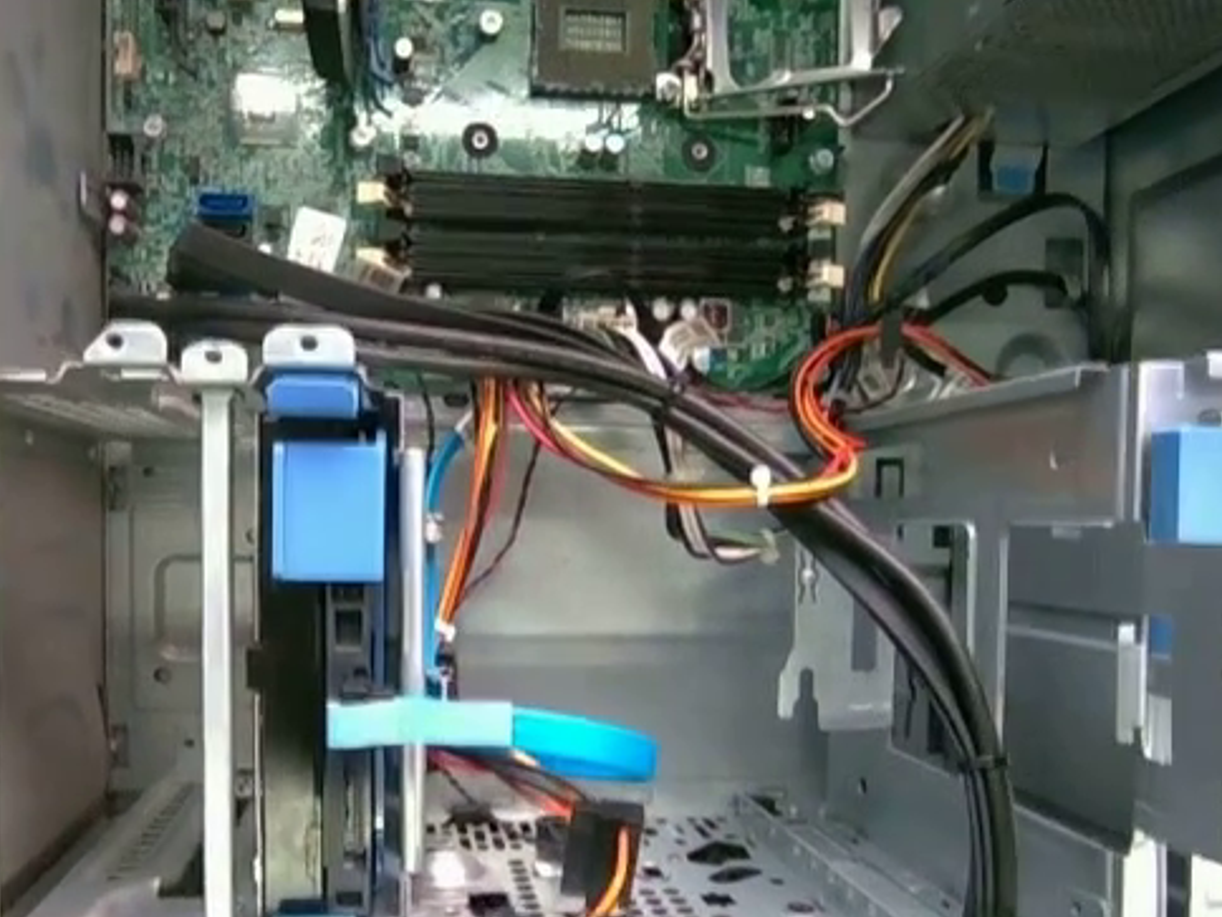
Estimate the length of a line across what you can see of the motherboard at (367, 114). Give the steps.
Real span: about 24.4 cm
Edges: (109, 73), (839, 191)
Apparent span = sqrt((839 - 109)^2 + (191 - 73)^2) = 739 px
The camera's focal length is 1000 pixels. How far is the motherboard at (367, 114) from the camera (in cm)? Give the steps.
Distance from the camera = focal length * real span / apparent span = 1000 * 24.4 / 739 = 33.0 cm
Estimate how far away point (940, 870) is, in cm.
27.9
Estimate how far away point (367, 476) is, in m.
0.193
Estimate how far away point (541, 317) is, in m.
0.277
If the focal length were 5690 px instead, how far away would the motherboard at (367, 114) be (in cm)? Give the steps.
Distance from the camera = focal length * real span / apparent span = 5690 * 24.4 / 739 = 187.9 cm
